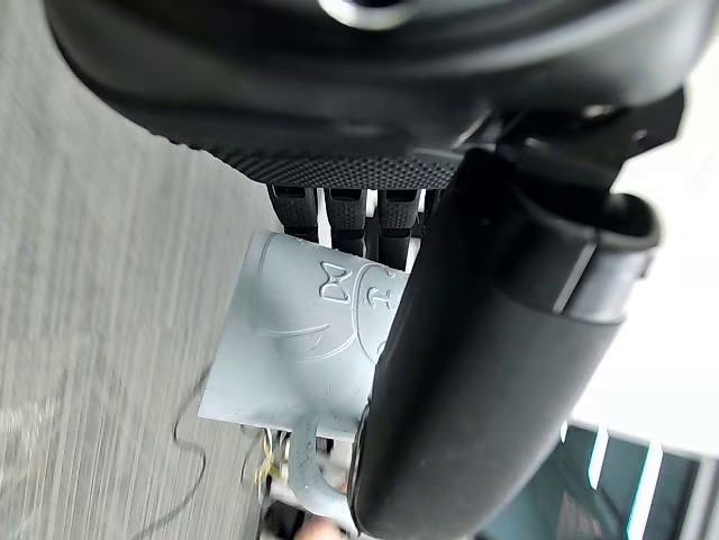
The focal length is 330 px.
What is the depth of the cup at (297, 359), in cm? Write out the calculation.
Actual size ~ 6.2 cm
Opposite edges: (275, 429), (332, 250)
Size in the image = sqrt((332 - 275)**2 + (429 - 250)**2) = 188 px
Distance from the camera = focal length * actual size / size in the image = 330 * 6.2 / 188 = 10.9 cm
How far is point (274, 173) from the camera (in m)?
0.089
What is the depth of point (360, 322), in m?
0.114
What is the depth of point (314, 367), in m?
0.107
